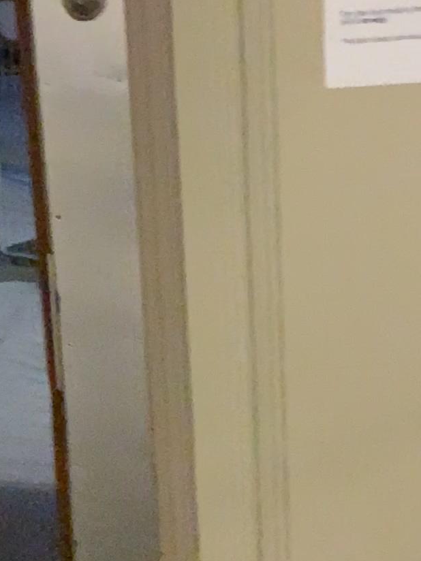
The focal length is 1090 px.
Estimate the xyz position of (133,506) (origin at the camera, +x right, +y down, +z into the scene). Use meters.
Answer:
(-0.12, 0.36, 1.75)

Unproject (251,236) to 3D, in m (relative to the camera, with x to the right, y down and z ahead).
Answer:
(0.06, -0.07, 1.64)

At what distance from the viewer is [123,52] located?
5.12 ft

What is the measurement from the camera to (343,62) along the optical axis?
5.19 feet

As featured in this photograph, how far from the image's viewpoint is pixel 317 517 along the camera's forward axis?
177 cm

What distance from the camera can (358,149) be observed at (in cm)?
162

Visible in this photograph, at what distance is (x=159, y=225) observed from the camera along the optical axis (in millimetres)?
1633

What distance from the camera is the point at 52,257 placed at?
5.44 ft

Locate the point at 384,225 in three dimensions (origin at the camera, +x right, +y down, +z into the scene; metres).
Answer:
(0.26, -0.08, 1.64)

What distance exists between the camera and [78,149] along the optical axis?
1601 mm

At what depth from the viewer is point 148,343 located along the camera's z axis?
1.67 metres

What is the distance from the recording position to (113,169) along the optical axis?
160 centimetres
